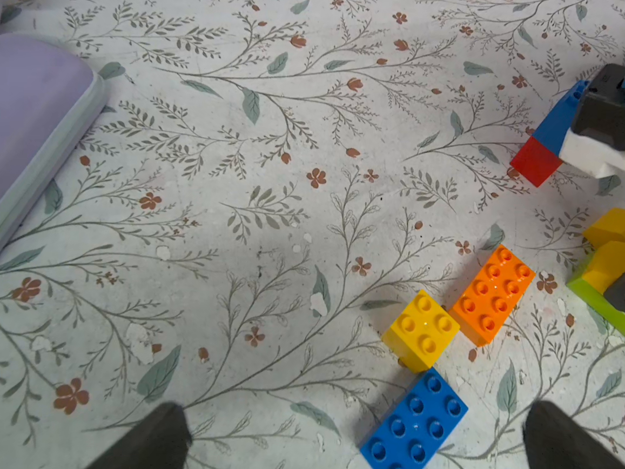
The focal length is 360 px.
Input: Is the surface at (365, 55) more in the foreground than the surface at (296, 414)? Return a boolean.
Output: False
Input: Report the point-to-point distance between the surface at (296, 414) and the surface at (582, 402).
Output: ~18.9 centimeters.
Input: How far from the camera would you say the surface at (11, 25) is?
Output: ~36.7 centimeters.
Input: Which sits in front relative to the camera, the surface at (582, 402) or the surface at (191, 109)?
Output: The surface at (582, 402).
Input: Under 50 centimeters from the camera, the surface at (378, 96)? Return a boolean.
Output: True
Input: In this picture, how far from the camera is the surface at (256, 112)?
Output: ~32.2 centimeters.
